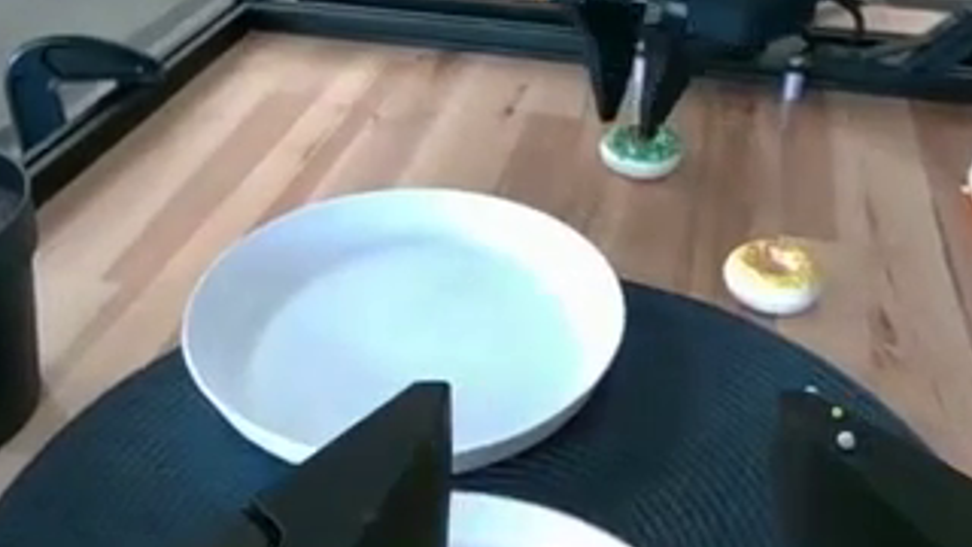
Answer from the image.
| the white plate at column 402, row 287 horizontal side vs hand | left |
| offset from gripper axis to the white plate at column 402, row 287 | 3.2 inches to the left, 4.7 inches down |
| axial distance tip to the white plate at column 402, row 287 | 14.1 inches |
